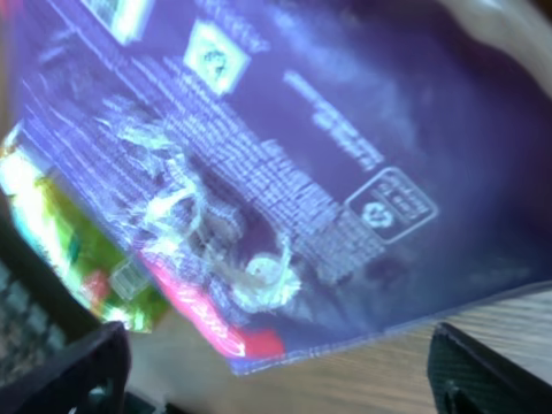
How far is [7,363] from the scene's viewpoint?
448mm

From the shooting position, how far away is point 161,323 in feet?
1.13

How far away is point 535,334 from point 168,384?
458mm

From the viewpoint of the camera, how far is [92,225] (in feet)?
0.69

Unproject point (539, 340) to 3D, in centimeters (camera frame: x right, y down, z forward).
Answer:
(8.7, 4.4, 12.2)

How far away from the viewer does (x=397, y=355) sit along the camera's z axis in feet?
0.56

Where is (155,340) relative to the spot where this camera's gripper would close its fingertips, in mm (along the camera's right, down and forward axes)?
(-126, 106, 295)

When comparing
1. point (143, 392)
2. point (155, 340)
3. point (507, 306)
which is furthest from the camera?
point (143, 392)

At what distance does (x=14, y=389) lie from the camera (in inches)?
2.41

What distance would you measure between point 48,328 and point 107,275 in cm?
36.3

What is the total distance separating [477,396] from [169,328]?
30.5 centimetres

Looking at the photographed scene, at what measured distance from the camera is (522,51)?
8.1cm

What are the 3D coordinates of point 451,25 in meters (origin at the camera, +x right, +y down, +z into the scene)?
(0.040, -0.041, 0.083)

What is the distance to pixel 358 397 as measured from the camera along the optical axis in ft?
0.70

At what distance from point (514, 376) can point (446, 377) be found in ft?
0.07

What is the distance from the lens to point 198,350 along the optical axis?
32.6 cm

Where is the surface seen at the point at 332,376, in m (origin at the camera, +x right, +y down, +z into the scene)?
(0.033, 0.098, 0.215)

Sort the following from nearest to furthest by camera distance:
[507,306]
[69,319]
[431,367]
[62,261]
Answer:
[431,367], [507,306], [62,261], [69,319]

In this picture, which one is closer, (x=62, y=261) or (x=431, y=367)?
(x=431, y=367)

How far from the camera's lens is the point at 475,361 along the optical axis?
0.239 feet

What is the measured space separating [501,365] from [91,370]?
0.08 m

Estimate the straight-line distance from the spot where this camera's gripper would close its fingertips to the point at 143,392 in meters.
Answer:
0.63

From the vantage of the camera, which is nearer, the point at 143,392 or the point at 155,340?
the point at 155,340

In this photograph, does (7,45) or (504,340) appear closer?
(504,340)

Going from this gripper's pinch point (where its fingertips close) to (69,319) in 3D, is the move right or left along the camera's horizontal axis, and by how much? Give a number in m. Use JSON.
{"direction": "left", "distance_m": 0.285}

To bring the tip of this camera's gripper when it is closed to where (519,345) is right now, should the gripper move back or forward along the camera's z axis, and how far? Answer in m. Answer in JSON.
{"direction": "forward", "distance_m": 0.032}
